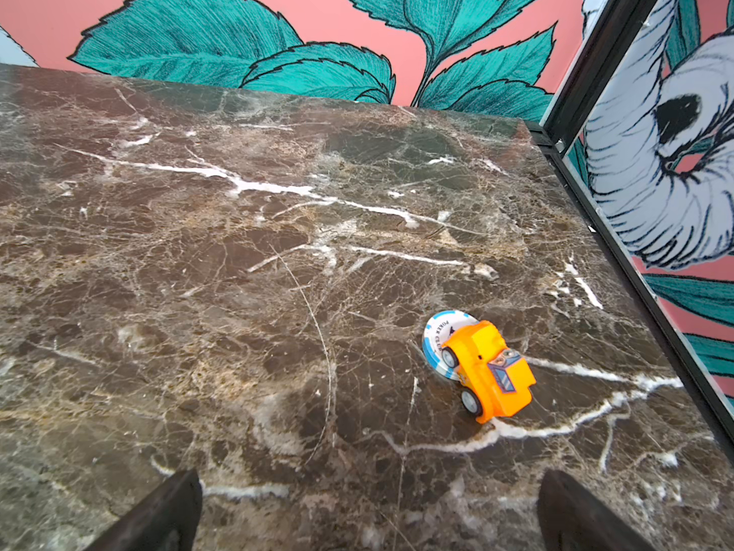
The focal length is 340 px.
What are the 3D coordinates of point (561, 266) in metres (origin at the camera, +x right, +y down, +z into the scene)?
(0.145, -0.006, 0.254)

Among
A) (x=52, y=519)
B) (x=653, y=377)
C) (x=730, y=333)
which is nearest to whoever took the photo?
(x=52, y=519)

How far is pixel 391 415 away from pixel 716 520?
0.533 feet

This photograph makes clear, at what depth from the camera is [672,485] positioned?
16.6 cm

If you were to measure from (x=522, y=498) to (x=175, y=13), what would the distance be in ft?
1.525

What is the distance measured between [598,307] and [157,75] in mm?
470

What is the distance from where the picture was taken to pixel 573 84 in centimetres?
40.3

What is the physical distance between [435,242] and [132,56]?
371 millimetres

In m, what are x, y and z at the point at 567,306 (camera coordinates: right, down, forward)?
(0.136, 0.020, 0.230)

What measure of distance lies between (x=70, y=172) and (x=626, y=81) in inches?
20.01

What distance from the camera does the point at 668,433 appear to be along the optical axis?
182mm

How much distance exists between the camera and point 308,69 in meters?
0.387

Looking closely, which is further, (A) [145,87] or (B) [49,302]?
(A) [145,87]

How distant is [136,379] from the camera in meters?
0.166

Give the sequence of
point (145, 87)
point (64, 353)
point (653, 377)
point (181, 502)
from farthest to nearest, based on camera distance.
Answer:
1. point (145, 87)
2. point (653, 377)
3. point (64, 353)
4. point (181, 502)

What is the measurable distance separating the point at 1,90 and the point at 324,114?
0.278m

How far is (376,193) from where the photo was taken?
0.915ft

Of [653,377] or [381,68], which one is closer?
[653,377]

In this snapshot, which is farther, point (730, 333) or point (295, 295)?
point (730, 333)

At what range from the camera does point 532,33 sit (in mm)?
377

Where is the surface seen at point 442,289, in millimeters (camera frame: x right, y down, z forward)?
(50, 9, 225)

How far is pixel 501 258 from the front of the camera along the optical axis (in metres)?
0.250

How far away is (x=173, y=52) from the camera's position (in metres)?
0.366
